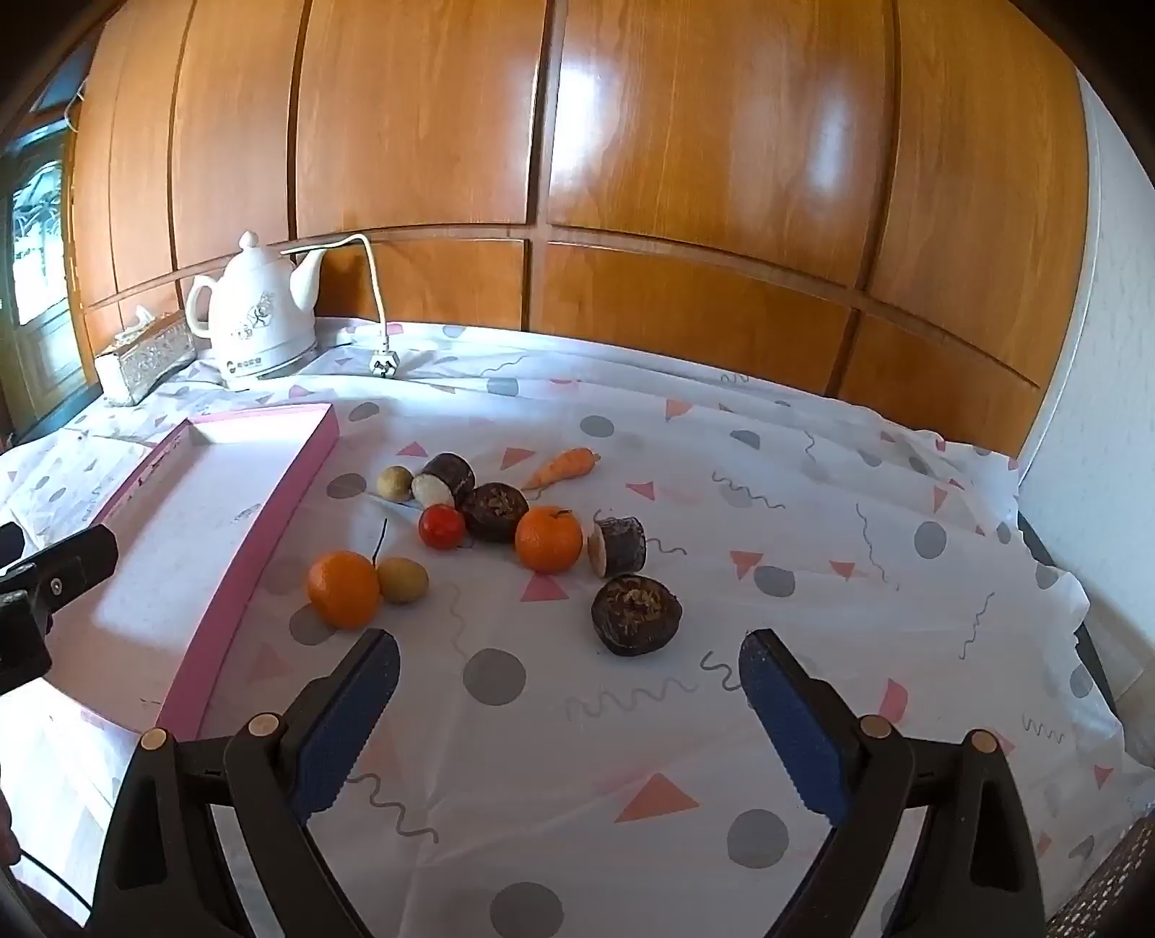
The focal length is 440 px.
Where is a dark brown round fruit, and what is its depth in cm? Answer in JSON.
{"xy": [495, 506], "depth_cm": 26.9}
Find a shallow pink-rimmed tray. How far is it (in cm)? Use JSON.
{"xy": [198, 519], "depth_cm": 24.9}
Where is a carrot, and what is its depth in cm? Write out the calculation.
Position in the image: (575, 464)
Endpoints: (530, 477), (598, 455)
Size in the image = √((598 − 530)² + (477 − 455)²) = 71 px
Real size ≈ 5.5 cm
Distance = focal length × real size ÷ size in the image = 440 × 5.5 ÷ 71 = 34.1 cm
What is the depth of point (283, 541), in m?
0.247
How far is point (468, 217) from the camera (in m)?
0.436
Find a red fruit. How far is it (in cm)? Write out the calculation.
Position in the image: (442, 525)
Endpoints: (418, 527), (465, 527)
Size in the image = 465 − 418 = 47 px
Real size ≈ 2.8 cm
Distance = focal length × real size ÷ size in the image = 440 × 2.8 ÷ 47 = 26.2 cm
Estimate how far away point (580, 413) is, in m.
0.399
